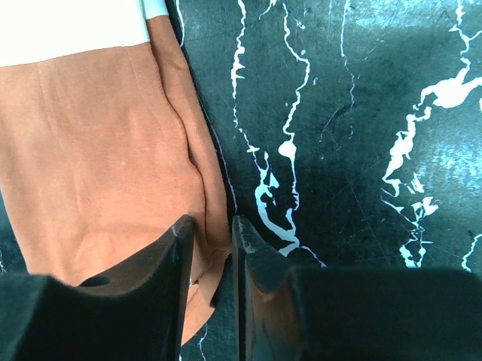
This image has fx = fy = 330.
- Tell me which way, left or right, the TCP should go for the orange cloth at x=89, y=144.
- left
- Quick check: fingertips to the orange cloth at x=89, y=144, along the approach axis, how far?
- 1.7in
